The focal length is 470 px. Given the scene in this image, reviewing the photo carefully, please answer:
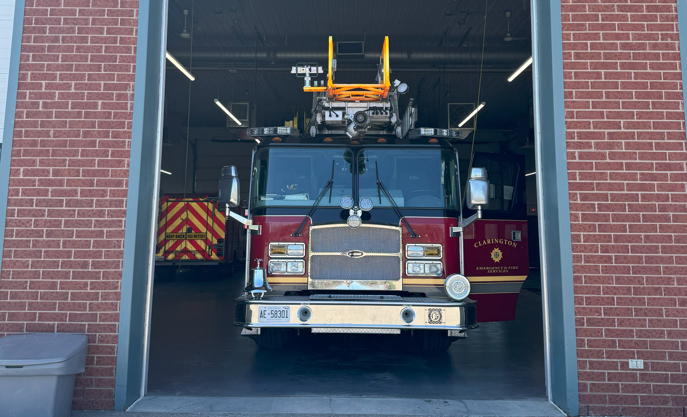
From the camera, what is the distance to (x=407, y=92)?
16.2 meters

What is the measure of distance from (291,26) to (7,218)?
837 cm

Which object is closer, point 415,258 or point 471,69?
point 415,258

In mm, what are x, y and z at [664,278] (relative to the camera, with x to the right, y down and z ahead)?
(2670, 584, 3895)

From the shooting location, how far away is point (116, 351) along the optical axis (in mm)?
3867

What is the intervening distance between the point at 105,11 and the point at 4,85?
1.19m

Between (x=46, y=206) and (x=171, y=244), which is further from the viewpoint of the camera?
(x=171, y=244)

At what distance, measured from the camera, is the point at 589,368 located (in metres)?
3.84

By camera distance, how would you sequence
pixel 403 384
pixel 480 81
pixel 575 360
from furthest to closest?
pixel 480 81, pixel 403 384, pixel 575 360

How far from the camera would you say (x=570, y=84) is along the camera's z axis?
408 cm

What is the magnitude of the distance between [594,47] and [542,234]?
170 centimetres

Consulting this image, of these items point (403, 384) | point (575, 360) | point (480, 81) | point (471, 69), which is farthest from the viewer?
point (471, 69)

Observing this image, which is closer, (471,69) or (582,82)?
(582,82)

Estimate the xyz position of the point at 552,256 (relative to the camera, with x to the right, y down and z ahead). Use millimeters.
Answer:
(1801, 413, 4039)

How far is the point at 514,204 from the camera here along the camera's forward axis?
6676 mm

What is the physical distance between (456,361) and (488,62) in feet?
29.6

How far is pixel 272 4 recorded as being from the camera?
385 inches

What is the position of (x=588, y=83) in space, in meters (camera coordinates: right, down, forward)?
(2.13, -1.09, 4.08)

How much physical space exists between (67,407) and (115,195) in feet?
5.52

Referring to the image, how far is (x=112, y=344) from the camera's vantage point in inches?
153

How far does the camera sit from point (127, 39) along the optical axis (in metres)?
4.14

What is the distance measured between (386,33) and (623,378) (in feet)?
30.6

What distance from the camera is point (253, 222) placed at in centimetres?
525
